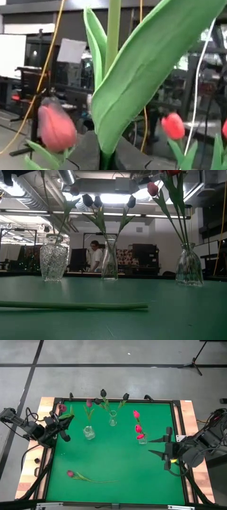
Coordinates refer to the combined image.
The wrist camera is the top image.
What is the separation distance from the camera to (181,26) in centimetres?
7.7

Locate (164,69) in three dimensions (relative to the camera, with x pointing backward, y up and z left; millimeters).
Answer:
(-82, 5, -17)

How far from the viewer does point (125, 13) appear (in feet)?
12.125

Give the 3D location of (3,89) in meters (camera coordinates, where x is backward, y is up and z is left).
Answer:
(-4.792, -0.096, 2.455)

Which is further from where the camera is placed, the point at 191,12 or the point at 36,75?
the point at 36,75

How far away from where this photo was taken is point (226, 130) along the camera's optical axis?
38.3cm

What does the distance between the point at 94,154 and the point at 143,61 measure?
3.6 cm

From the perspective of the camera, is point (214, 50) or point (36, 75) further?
point (214, 50)

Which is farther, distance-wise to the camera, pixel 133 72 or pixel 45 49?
pixel 45 49

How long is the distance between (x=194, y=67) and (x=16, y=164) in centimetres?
229.8

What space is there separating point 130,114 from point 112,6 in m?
0.052

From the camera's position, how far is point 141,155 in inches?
3.07

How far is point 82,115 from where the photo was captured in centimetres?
236.9

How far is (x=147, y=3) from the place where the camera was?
3.574 m

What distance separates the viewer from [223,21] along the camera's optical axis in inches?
135.51

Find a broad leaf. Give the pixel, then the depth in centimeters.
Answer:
[151, 64], 8.0 centimeters

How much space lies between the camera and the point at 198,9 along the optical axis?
0.075m

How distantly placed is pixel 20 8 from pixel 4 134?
2729mm
